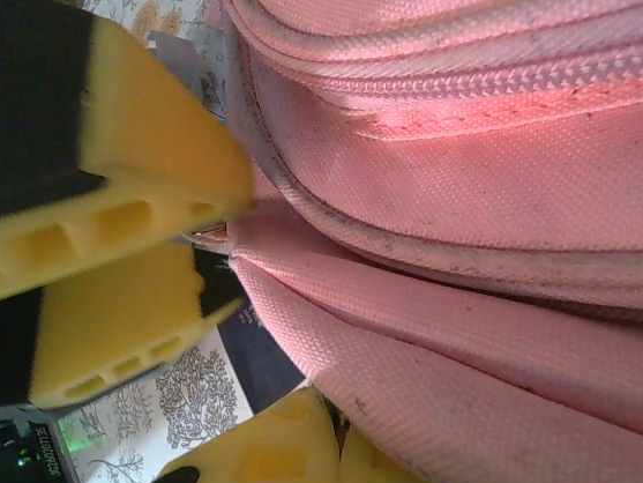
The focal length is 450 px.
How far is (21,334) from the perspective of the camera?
4.78 inches

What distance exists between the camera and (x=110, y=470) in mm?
265

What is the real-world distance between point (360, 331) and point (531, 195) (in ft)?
0.116

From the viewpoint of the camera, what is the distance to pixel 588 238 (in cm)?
6.5

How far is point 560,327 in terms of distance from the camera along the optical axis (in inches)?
2.49

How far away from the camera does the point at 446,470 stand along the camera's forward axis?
0.057 m

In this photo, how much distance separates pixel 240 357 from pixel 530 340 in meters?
0.152

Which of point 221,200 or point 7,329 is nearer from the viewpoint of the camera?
point 221,200

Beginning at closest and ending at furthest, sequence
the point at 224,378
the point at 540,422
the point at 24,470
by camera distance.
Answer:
the point at 540,422, the point at 224,378, the point at 24,470

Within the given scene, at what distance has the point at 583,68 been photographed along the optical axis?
60 mm

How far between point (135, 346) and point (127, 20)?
316 millimetres

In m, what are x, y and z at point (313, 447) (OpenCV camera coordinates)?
(-0.001, 0.031, 0.068)

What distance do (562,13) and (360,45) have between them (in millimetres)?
32

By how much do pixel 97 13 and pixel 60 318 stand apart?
1.207 ft

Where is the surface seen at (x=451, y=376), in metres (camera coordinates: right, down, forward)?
(0.019, 0.019, 0.064)

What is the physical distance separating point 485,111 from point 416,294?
0.033 metres

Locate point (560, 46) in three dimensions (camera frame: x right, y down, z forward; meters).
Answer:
(0.033, -0.027, 0.061)

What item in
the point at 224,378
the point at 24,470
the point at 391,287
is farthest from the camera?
the point at 24,470

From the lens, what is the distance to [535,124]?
0.073 m

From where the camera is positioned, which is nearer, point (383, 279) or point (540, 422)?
point (540, 422)

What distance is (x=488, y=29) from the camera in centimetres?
6.6

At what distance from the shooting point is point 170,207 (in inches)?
3.13

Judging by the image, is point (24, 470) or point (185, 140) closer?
point (185, 140)
